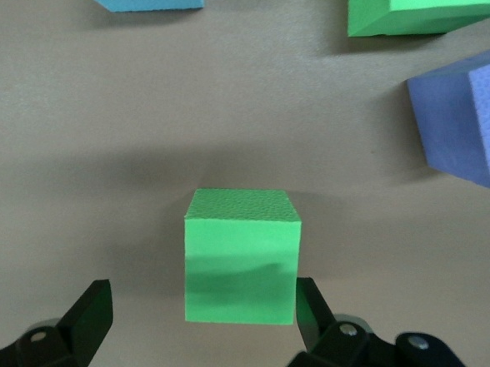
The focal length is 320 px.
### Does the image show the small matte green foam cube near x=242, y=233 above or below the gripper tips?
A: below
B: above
B

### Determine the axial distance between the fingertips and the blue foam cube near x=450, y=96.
1.0cm

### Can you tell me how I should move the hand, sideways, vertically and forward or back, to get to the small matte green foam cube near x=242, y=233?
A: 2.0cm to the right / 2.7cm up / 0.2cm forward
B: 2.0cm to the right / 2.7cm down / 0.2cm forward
A

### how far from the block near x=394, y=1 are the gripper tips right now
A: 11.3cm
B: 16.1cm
B

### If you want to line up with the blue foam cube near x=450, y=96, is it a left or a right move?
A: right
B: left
A

